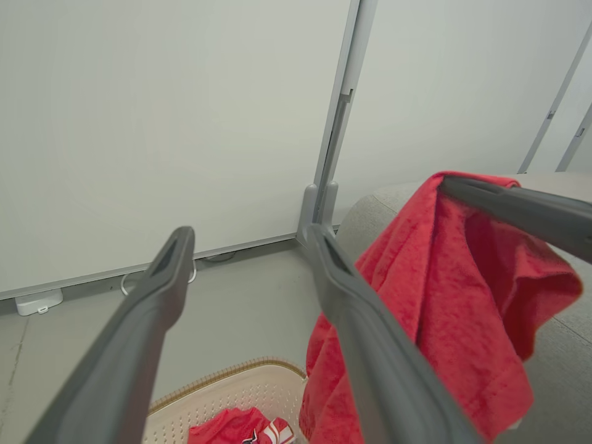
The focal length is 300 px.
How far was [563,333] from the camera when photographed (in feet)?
1.225

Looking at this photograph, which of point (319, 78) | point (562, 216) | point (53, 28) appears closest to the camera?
point (562, 216)

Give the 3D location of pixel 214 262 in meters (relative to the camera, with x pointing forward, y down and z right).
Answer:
(0.893, 0.122, -0.243)

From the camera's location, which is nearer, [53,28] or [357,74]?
[53,28]

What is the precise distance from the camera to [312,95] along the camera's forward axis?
741 millimetres

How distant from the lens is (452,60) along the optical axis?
90.4 cm

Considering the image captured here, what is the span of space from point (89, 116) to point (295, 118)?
45.2 centimetres

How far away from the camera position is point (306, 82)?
2.338 ft

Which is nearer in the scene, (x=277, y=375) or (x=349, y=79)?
(x=277, y=375)

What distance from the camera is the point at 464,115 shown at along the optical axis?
3.480 ft

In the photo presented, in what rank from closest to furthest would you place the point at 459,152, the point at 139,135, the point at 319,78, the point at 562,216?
the point at 562,216 < the point at 139,135 < the point at 319,78 < the point at 459,152

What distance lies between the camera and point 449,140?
3.607 ft

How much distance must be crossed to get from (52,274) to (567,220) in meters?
0.811

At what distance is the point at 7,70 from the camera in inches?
16.08

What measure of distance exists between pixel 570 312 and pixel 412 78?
70.6 cm

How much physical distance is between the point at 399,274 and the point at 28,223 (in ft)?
2.254

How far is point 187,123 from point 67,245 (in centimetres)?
37.1

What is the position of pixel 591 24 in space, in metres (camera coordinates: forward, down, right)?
(1.132, -0.727, 1.086)

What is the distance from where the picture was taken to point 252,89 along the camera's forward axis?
650mm

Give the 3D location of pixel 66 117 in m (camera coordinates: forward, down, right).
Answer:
(0.485, -0.188, -0.409)

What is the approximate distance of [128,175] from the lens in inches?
23.37

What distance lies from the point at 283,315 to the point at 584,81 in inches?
55.97

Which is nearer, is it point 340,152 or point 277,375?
point 277,375
